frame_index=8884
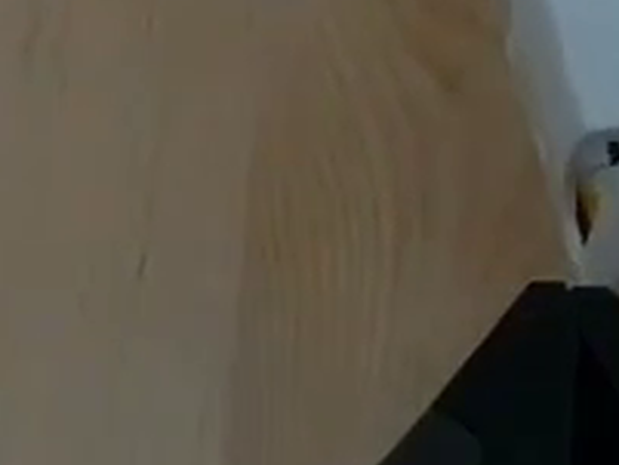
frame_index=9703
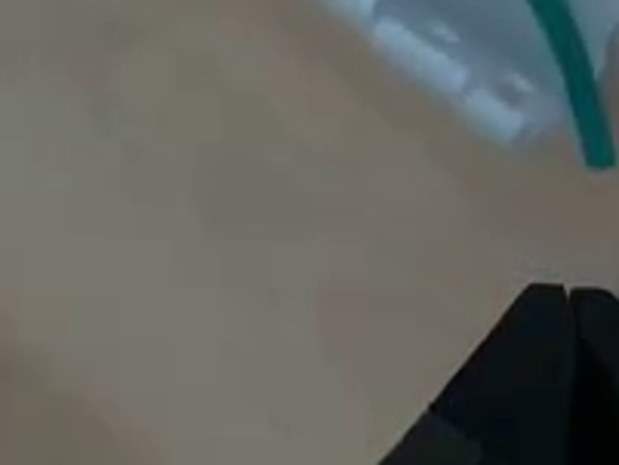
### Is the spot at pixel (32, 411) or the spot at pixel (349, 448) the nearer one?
That's the spot at pixel (349, 448).

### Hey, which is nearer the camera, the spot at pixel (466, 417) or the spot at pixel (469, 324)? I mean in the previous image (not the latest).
The closer one is the spot at pixel (466, 417).

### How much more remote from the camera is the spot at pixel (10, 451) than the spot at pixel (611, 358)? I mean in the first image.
By about 5.6 centimeters.

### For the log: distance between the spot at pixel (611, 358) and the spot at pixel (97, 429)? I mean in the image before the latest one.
It comes to 7.7 centimeters.

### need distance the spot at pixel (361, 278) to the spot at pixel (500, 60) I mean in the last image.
4.7 centimeters

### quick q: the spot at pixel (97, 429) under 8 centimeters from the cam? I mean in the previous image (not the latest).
no

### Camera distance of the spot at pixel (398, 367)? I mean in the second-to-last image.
About 13.3 centimeters from the camera.

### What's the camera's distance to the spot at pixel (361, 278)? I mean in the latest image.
Roughly 18.0 centimeters.

